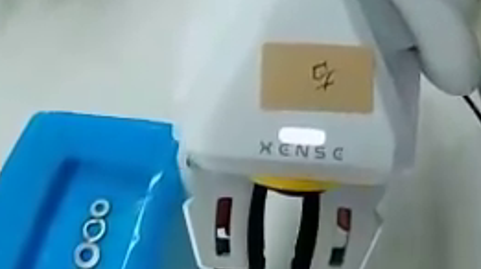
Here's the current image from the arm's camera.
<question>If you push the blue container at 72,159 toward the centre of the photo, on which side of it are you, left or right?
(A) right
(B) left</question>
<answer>B</answer>
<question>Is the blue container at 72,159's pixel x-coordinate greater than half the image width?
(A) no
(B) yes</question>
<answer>A</answer>
